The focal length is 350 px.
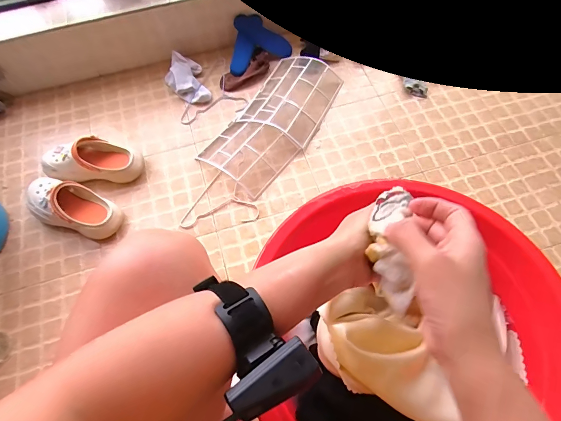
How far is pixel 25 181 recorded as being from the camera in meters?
1.01

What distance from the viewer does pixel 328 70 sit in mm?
1106

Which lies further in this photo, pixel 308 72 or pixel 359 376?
pixel 308 72

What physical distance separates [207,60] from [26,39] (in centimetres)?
52.8

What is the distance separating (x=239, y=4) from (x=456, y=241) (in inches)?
44.72

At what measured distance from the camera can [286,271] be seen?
30.7 cm

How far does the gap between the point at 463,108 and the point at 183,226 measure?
2.983ft

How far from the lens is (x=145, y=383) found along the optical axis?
23.1 cm

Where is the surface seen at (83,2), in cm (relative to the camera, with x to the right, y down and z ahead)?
(-60.9, -64.1, 106.3)

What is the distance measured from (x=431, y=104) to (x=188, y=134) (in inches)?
30.11

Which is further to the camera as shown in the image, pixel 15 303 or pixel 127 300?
pixel 15 303

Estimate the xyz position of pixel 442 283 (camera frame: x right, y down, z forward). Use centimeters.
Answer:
(11.2, 5.0, 23.8)

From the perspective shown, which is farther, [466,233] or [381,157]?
[381,157]

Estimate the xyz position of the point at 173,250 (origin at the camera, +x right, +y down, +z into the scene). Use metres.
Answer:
(-0.102, 0.038, 0.330)

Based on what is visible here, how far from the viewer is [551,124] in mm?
1048

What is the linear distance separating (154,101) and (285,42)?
0.49 m

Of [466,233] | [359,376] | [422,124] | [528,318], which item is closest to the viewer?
[466,233]

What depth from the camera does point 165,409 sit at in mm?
242

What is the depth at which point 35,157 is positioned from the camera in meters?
1.06

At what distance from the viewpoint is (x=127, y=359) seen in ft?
0.77

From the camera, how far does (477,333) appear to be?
0.22 meters

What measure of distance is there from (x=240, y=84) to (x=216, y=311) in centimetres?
101.7

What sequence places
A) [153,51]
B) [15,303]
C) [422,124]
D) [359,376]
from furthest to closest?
[153,51]
[422,124]
[15,303]
[359,376]
